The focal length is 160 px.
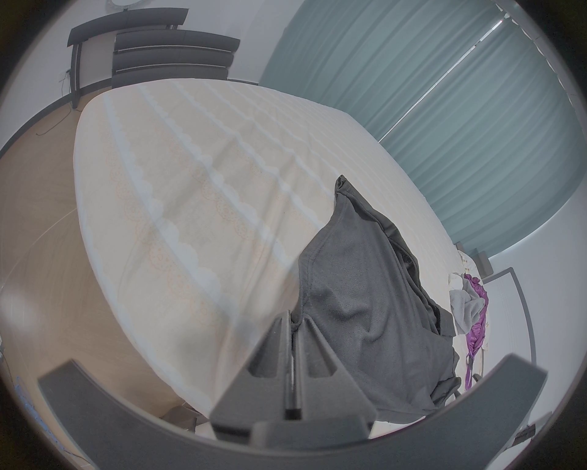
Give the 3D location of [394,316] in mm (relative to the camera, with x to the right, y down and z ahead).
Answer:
(150, 121, 194)

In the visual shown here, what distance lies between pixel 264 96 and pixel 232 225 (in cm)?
46.9

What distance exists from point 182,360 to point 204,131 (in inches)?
10.82

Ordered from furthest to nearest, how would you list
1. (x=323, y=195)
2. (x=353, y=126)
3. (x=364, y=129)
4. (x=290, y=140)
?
1. (x=364, y=129)
2. (x=353, y=126)
3. (x=290, y=140)
4. (x=323, y=195)

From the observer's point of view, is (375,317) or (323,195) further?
(323,195)

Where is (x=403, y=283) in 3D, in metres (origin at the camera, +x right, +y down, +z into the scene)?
(0.188, 0.082, 0.230)

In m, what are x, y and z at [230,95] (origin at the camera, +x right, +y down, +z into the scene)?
(-0.150, -0.337, 0.290)

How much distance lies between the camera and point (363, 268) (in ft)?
0.684

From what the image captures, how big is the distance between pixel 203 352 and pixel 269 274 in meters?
0.087

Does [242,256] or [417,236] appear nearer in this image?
[242,256]

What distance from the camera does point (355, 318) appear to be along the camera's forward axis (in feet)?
0.533

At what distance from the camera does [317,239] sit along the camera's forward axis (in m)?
0.194

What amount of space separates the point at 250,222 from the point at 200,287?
3.14 inches

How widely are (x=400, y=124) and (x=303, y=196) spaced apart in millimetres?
1531

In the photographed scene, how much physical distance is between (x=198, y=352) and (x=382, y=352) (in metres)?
0.204

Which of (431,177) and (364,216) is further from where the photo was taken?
(431,177)

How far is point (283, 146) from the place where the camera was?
0.267 m

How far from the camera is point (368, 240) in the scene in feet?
0.805

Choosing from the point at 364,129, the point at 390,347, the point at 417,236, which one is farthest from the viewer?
the point at 364,129

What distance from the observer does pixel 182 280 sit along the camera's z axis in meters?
0.109

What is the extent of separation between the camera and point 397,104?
0.962 metres

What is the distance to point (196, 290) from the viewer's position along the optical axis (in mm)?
111

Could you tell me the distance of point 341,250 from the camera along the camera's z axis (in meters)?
0.204
